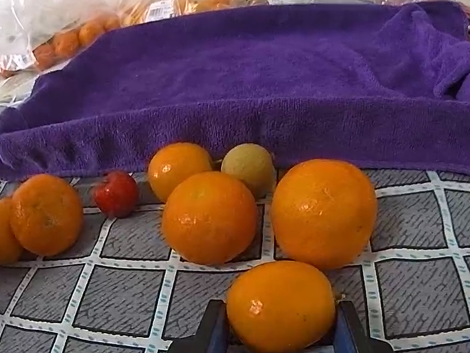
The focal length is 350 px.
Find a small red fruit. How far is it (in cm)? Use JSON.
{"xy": [115, 195], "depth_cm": 15.9}
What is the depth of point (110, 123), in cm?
17.1
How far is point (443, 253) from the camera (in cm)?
14.1
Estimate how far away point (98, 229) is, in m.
0.164
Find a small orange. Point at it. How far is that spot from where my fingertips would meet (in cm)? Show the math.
Where the fingertips would meet: pixel (284, 318), depth ≈ 12.9 cm
Small orange: pixel (210, 216), depth ≈ 13.3 cm
Ahead = object depth − fingertip depth = 13.3 − 12.9 = 0.4 cm
Right of the fingertips ≈ -2.9 cm
Down from the fingertips ≈ -3.9 cm
Distance = √(ahead² + right² + down²) = √(0.4² + (-2.9)² + (-3.9)²) = 4.9 cm
